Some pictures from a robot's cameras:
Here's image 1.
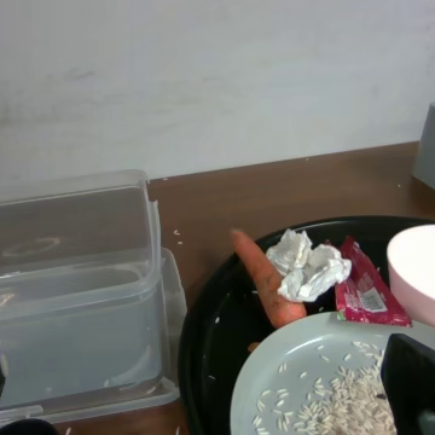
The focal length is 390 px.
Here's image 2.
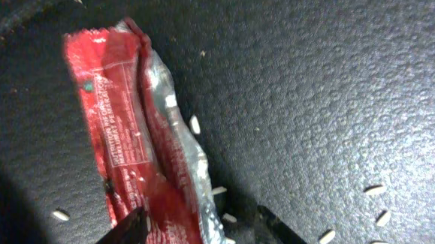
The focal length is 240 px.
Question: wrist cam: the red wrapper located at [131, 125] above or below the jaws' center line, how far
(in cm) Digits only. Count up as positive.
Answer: 3.7

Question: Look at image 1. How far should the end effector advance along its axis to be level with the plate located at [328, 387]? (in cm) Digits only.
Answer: 12.2

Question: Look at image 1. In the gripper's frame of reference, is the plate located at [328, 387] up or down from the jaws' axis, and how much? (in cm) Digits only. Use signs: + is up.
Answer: -15.2

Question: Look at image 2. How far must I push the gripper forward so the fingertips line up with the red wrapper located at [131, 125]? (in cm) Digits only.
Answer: 0.7

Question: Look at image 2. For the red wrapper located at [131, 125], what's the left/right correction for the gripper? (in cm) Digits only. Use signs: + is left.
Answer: 2.4

